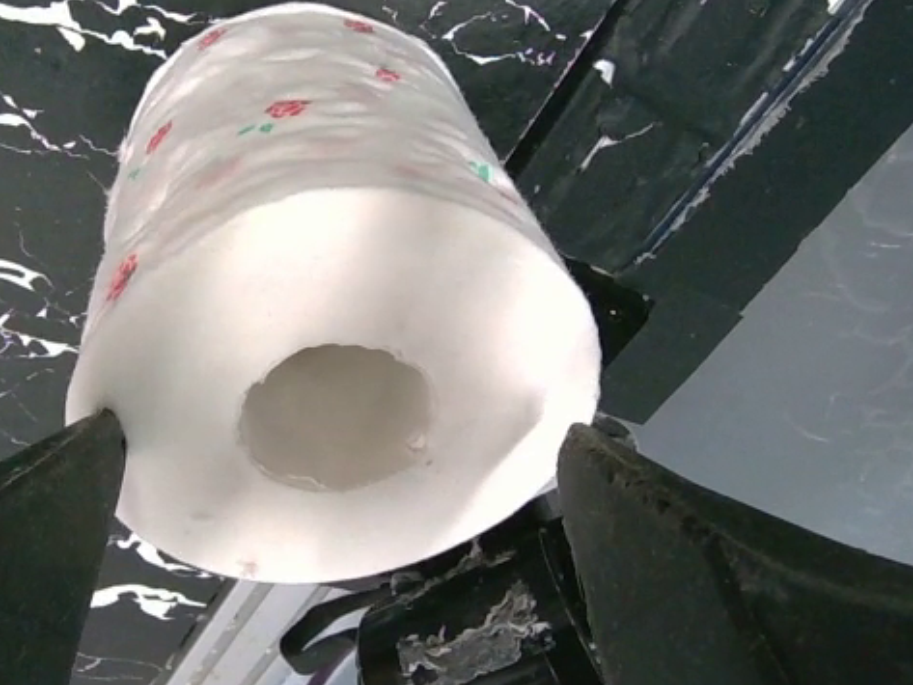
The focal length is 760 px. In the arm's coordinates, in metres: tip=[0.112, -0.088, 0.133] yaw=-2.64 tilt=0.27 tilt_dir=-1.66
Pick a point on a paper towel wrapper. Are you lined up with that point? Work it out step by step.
Paper towel wrapper: at (442, 369)
Where the gripper would land: (320, 354)
Offset right in the picture ≈ 0.021 m
Offset up in the picture ≈ 0.013 m
Picture right, in the arm's axes = (cos(yaw), sin(yaw)) = (cos(-2.64), sin(-2.64)) = (-0.877, -0.481)
Picture up, in the arm's axes = (-sin(yaw), cos(yaw)) = (0.481, -0.877)
Move = offset right · picture right + offset up · picture up = 0.021 · (-0.877, -0.481) + 0.013 · (0.481, -0.877) = (-0.012, -0.022) m
Goal = tip + move = (0.112, -0.088) + (-0.012, -0.022) = (0.100, -0.110) m
Distance to move = √((-0.012)² + (-0.022)²) = 0.025 m
Lined up (within 0.02 m)? 0.025 ≥ 0.02, so no
